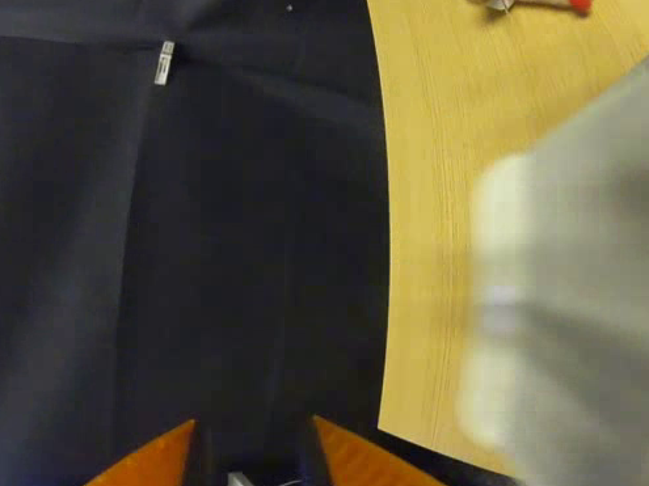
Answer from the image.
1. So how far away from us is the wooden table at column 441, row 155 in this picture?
around 479 mm
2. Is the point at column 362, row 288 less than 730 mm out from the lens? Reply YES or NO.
NO
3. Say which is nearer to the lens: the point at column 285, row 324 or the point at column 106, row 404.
the point at column 106, row 404
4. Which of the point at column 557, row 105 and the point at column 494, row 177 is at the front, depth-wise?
the point at column 557, row 105
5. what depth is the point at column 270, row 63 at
around 887 mm
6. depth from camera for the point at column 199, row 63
around 824 mm
